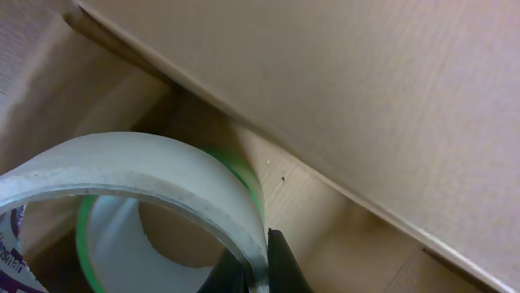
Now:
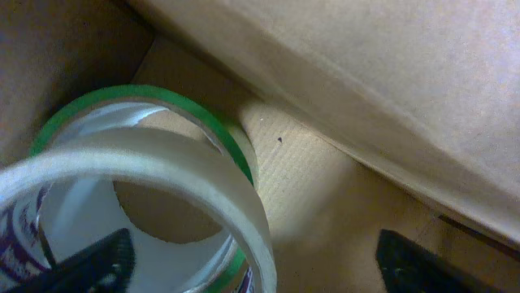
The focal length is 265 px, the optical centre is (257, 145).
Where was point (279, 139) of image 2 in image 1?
[282, 178]
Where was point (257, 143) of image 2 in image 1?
[264, 181]
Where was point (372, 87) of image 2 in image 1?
[340, 172]
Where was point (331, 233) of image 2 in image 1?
[327, 262]
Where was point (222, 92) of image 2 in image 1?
[235, 138]
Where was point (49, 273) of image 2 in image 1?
on the gripper
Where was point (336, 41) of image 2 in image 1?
[318, 143]
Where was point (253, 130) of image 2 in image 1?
[261, 171]
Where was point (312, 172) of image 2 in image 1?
[310, 208]
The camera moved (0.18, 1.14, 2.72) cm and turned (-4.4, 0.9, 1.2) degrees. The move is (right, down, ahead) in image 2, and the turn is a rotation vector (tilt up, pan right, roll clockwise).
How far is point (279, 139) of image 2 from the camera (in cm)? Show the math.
In image 1: (282, 178)
Lens distortion: small
Corrected for the turn = (282, 178) rotated by (4.4, -0.9, -1.2) degrees = (278, 157)
Shift in y = 157 − 139 = 18 px
Pixels from centre = 157 − 145 = 12 px
Depth = (focal length × move down − pixels from centre × move ahead) ÷ shift = (265 × 1.14 − 12 × 2.72) ÷ 18 = (302.1 − 32.64) ÷ 18 = 269.46 ÷ 18 = 15.0 cm
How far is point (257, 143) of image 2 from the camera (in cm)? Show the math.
In image 1: (264, 181)
Lens distortion: small
Corrected for the turn = (264, 181) rotated by (4.4, -0.9, -1.2) degrees = (260, 160)
Shift in y = 160 − 143 = 17 px
Pixels from centre = 160 − 145 = 15 px
Depth = (focal length × move down − pixels from centre × move ahead) ÷ shift = (265 × 1.14 − 15 × 2.72) ÷ 17 = (302.1 − 40.8) ÷ 17 = 261.3 ÷ 17 = 15.4 cm
